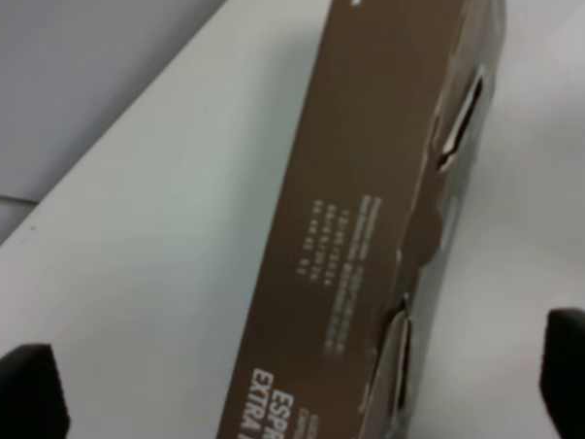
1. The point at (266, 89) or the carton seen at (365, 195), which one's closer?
Should be the carton seen at (365, 195).
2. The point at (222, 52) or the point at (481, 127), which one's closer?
Should be the point at (481, 127).
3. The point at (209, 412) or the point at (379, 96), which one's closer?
Should be the point at (379, 96).
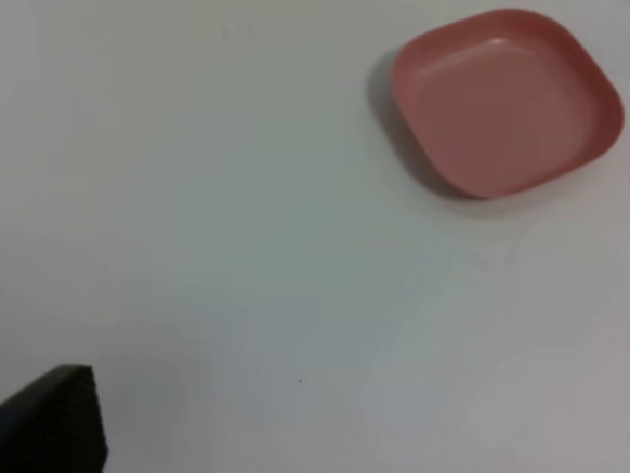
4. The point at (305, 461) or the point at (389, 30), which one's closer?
Should be the point at (305, 461).
